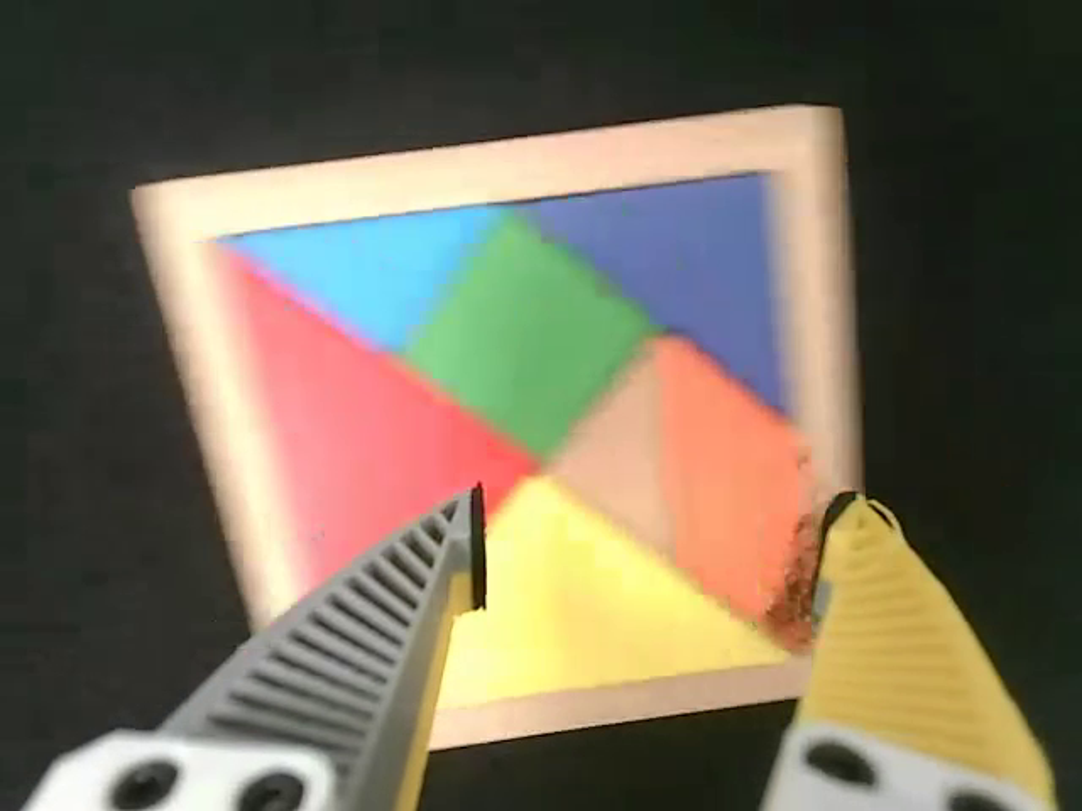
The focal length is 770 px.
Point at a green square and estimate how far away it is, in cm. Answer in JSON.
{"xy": [531, 333], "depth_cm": 14.8}
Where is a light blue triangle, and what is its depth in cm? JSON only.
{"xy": [374, 274], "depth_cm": 14.3}
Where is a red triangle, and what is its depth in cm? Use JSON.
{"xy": [374, 446], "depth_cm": 15.1}
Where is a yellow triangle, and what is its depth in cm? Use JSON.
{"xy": [587, 609], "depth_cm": 16.4}
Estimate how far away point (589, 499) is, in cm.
15.8
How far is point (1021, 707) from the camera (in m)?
0.18
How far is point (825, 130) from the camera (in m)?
0.14
